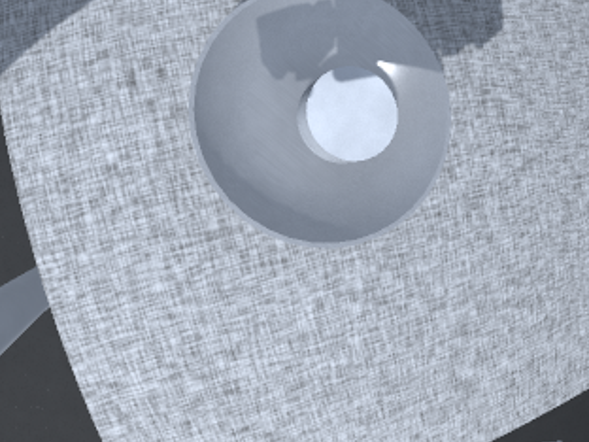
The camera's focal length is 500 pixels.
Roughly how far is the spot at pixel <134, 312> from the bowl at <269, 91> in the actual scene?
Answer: 15.8 cm.
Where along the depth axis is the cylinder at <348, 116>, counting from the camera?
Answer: 29.1 cm.
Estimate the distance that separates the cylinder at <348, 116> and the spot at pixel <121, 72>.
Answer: 14.0 cm.
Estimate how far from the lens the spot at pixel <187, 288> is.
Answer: 30.1 cm.
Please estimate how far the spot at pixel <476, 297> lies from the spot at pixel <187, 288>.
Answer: 20.8 cm.
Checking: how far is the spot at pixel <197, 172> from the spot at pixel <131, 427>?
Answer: 16.9 cm.
